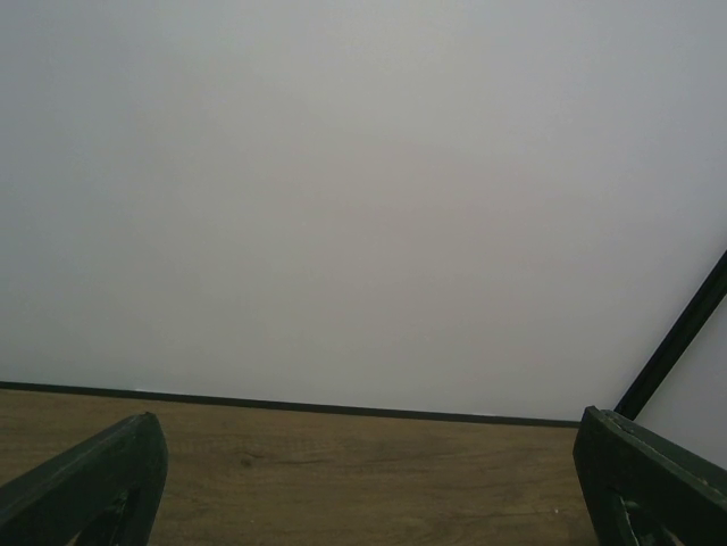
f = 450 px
<question>How far does pixel <440, 231> lie from the point of view of this shot, in cm? Number only.</question>
<answer>59.9</answer>
<question>In this picture, how far from the camera is pixel <331, 464>, in cm? Number only.</question>
<answer>55.8</answer>
<question>Estimate how far from the lens pixel <259, 145> is. Report lengths in cm. Number only.</question>
<answer>48.2</answer>
<question>I'm wondering how far pixel <382, 413> is from pixel <544, 439>. Report lengths in cm. Number only.</question>
<answer>29.7</answer>
